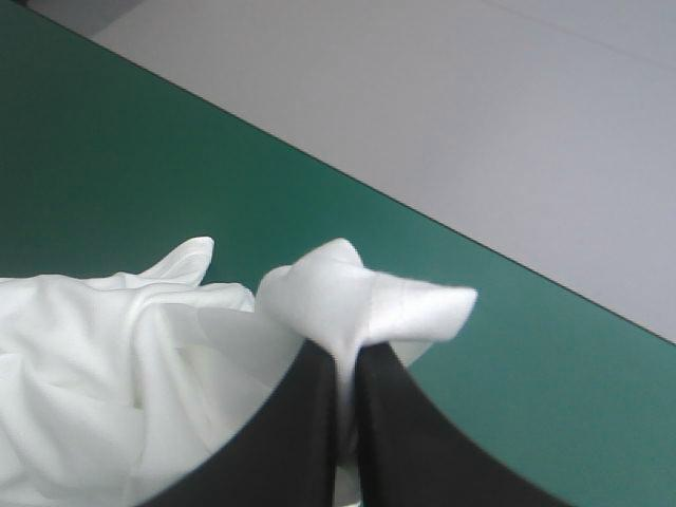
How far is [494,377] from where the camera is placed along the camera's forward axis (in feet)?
1.305

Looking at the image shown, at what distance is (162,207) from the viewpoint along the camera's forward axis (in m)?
0.474

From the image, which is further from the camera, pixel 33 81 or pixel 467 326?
pixel 33 81

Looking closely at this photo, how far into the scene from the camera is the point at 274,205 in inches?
18.95

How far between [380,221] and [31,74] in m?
0.414

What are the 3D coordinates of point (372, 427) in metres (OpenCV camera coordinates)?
(0.005, 0.030, 0.080)

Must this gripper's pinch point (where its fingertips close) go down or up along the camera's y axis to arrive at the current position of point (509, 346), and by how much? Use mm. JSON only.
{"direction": "down", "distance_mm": 61}

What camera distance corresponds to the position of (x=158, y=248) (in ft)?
1.473

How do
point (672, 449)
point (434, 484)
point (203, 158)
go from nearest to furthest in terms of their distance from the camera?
point (434, 484) → point (672, 449) → point (203, 158)

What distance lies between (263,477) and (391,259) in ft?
1.289

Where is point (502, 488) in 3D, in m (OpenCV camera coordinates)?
(0.019, 0.031, 0.062)

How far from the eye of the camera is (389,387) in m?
0.091

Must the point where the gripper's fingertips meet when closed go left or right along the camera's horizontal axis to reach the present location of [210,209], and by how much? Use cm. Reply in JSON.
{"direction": "left", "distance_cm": 11.6}

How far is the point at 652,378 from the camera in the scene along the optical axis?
0.403m

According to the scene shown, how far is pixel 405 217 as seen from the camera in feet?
1.578

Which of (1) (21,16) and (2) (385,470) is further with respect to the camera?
(1) (21,16)

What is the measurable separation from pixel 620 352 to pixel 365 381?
1.293ft

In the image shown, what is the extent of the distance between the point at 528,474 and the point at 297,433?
343 mm

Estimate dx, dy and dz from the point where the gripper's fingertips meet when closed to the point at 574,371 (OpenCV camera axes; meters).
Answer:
(0.181, 0.077, 0.281)

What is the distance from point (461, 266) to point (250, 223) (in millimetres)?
189

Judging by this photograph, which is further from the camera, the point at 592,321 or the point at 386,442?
the point at 592,321

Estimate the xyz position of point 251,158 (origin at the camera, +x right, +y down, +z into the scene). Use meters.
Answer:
(-0.083, -0.069, 0.513)

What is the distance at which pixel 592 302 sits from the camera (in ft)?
1.435

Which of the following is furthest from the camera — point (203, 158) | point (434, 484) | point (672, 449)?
point (203, 158)

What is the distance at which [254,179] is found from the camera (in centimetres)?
49.8

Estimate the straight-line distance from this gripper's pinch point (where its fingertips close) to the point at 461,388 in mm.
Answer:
298

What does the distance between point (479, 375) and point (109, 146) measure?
39.9 centimetres
